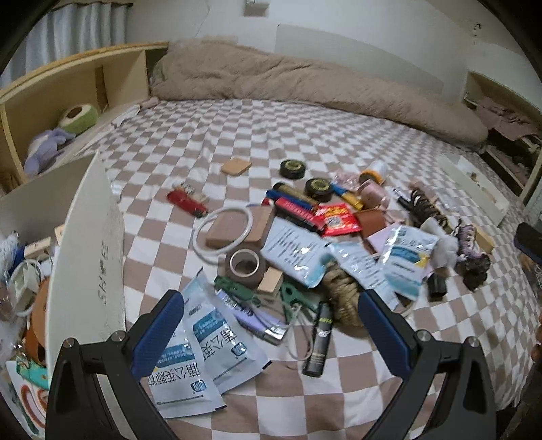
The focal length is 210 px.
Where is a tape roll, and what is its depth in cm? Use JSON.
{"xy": [245, 263], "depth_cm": 21.3}
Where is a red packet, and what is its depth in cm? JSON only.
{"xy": [341, 222], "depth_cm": 29.0}
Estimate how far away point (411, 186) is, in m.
0.392
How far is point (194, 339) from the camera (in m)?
0.145
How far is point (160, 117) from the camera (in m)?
0.538
